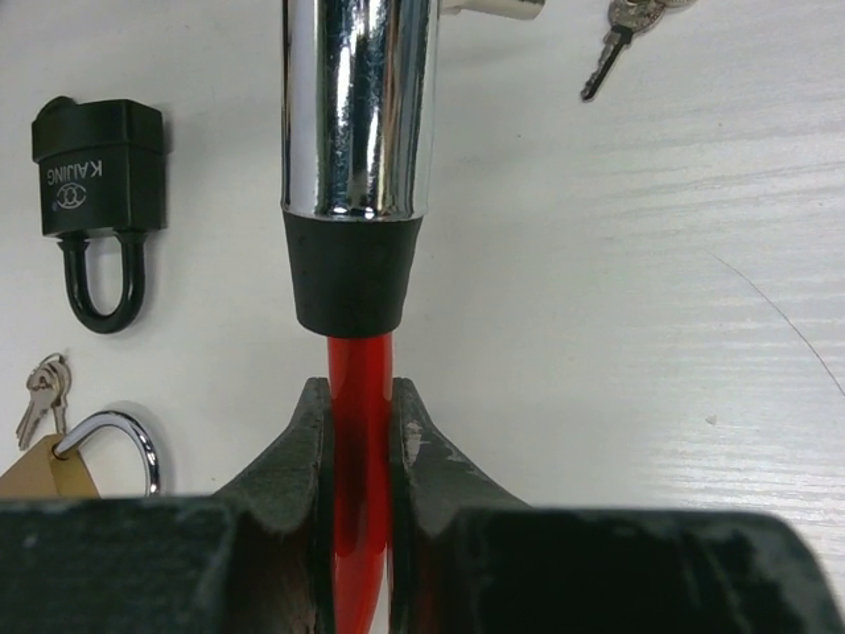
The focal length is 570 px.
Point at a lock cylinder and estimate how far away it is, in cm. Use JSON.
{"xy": [95, 139], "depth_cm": 21.6}
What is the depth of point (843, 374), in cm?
13.8
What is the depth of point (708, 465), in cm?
15.0
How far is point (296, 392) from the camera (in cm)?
20.5
